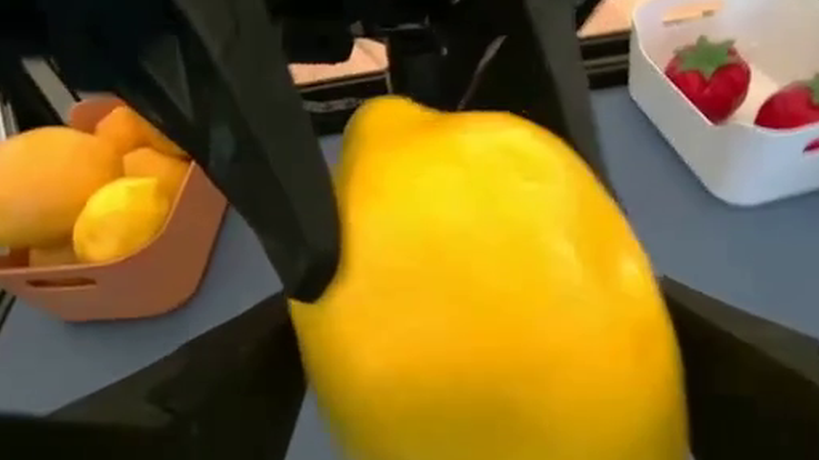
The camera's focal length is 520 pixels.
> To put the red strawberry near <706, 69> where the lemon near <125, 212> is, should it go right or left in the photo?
Left
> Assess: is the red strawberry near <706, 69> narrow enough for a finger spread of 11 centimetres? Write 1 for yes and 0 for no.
1
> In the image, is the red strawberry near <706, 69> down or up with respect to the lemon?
Up
